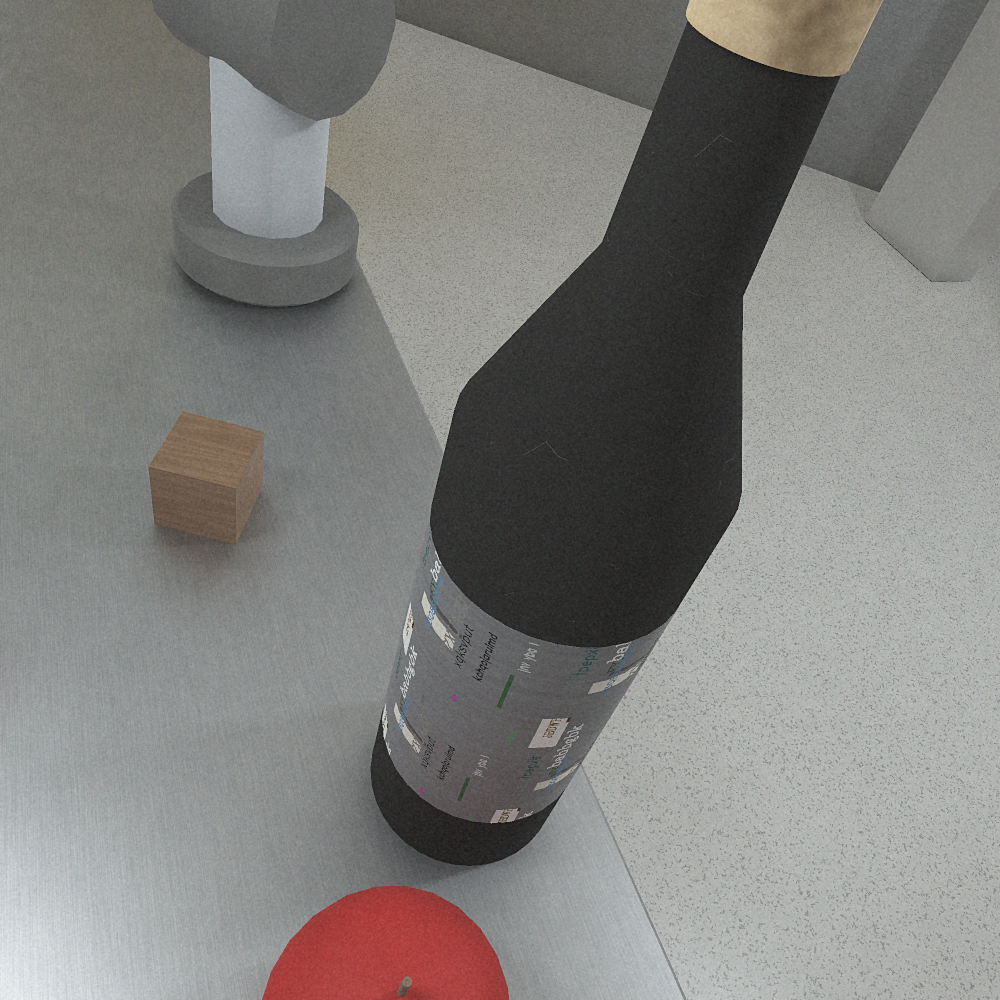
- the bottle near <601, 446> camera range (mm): 184
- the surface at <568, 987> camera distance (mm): 304
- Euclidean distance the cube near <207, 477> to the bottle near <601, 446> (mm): 244
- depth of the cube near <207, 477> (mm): 377
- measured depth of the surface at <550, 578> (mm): 202
